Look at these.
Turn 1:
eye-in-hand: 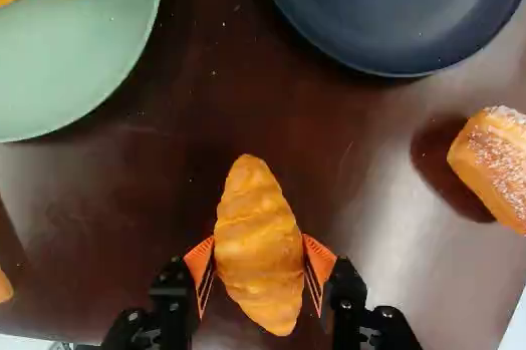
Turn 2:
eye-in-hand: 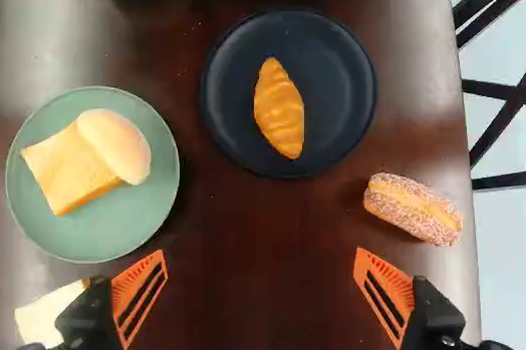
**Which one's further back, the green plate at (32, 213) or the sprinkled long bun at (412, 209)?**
green plate

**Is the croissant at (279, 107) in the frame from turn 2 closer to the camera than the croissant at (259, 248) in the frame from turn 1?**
Nope

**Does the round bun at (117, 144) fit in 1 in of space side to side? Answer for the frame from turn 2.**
Nope

